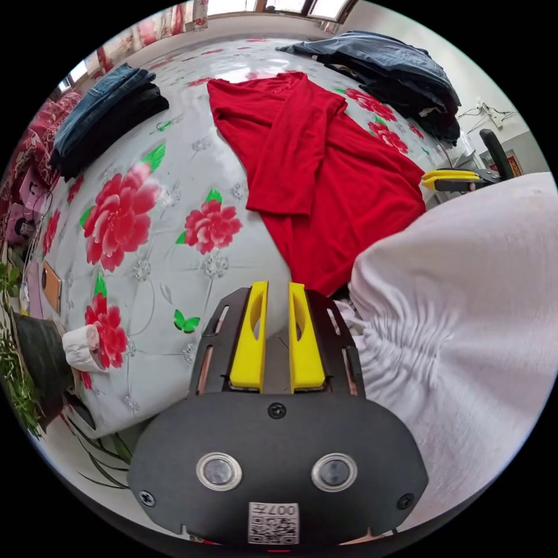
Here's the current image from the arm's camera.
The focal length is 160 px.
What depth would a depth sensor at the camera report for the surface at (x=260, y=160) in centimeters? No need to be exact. roughly 21 centimetres
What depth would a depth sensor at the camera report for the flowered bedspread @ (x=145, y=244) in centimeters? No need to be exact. roughly 19 centimetres
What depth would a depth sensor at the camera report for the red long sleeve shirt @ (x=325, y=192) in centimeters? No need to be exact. roughly 22 centimetres
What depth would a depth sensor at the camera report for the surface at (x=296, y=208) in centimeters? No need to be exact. roughly 21 centimetres
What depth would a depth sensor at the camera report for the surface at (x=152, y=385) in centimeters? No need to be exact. roughly 18 centimetres
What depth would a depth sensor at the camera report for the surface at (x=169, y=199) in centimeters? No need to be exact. roughly 20 centimetres
